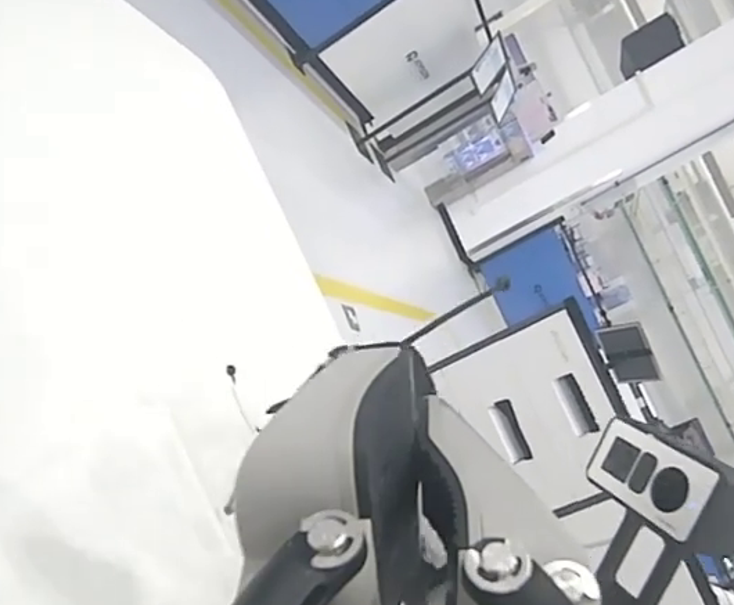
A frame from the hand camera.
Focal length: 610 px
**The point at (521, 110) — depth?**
Around 344.1 centimeters.

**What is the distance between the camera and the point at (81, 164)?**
I'd say 39.4 centimeters.

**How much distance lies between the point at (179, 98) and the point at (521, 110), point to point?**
I'd say 317.9 centimeters.

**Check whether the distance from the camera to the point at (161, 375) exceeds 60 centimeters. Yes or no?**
No.

